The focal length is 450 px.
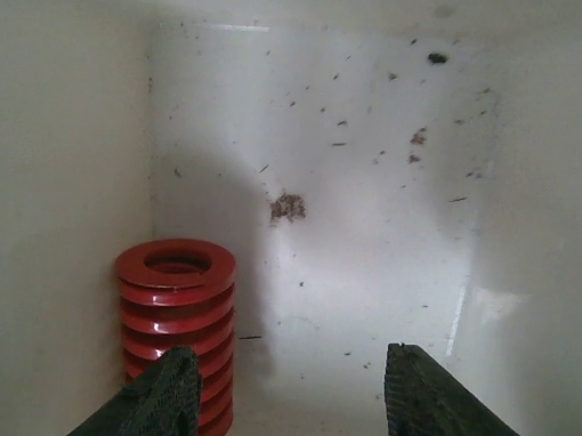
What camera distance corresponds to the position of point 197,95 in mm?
117

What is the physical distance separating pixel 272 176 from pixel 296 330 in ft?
0.156

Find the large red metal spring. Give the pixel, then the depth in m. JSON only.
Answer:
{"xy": [176, 337], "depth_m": 0.105}

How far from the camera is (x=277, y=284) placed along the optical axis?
0.131m

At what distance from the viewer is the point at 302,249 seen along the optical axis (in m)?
0.127

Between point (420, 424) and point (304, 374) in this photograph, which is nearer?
point (420, 424)

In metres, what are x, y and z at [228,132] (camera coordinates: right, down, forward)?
(-0.017, -0.023, 0.120)

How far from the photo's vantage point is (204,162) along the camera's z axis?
0.402 ft

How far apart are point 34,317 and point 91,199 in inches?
1.08

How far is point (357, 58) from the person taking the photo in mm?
110

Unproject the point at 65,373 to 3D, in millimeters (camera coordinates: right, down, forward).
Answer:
(-49, 34, 94)

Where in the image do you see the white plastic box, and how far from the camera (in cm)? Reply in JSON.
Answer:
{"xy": [379, 183], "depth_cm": 11.8}

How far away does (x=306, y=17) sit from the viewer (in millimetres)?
104

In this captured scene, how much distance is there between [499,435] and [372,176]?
0.234ft

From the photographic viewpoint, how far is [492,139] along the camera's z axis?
112 mm

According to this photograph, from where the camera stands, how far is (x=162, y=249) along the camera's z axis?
0.387 ft

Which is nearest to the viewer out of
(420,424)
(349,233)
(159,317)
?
(420,424)

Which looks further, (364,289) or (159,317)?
(364,289)
